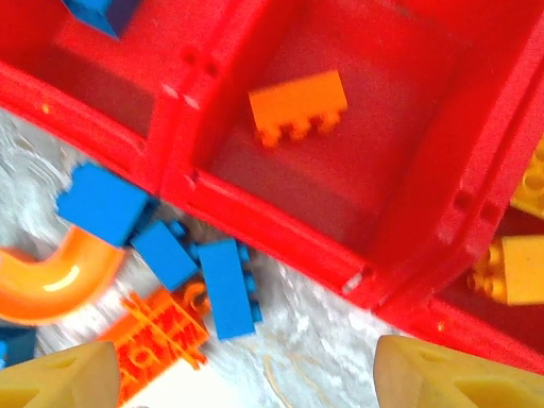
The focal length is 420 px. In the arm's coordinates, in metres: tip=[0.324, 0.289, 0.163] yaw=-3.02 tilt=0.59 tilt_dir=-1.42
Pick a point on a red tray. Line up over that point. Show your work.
Red tray: at (103, 92)
Going straight down, the gripper lands at: (250, 306)
Gap right in the picture ≈ -0.085 m
Gap up in the picture ≈ 0.123 m
Picture right, in the arm's axes = (cos(yaw), sin(yaw)) = (cos(-3.02), sin(-3.02)) = (-0.993, -0.121)
Picture up, in the arm's axes = (-sin(yaw), cos(yaw)) = (0.121, -0.993)
Move = gap right × picture right + gap up × picture up = -0.085 × (-0.993, -0.121) + 0.123 × (0.121, -0.993) = (0.099, -0.112) m
Goal = tip + move = (0.324, 0.289) + (0.099, -0.112) = (0.423, 0.177) m
Distance to move = √(0.099² + (-0.112)²) = 0.149 m
Already lined up (within 0.02 m)? 0.149 ≥ 0.02, so no
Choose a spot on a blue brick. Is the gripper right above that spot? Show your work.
Blue brick: at (103, 204)
Going straight down, the gripper lands at: (250, 306)
Gap right in the picture ≈ -0.073 m
Gap up in the picture ≈ 0.052 m
Picture right, in the arm's axes = (cos(yaw), sin(yaw)) = (cos(-3.02), sin(-3.02)) = (-0.993, -0.121)
Picture up, in the arm's axes = (-sin(yaw), cos(yaw)) = (0.121, -0.993)
Move = gap right × picture right + gap up × picture up = -0.073 × (-0.993, -0.121) + 0.052 × (0.121, -0.993) = (0.079, -0.043) m
Goal = tip + move = (0.324, 0.289) + (0.079, -0.043) = (0.403, 0.246) m
Distance to move = √(0.079² + (-0.043)²) = 0.090 m
Lined up (within 0.02 m)? 0.090 ≥ 0.02, so no
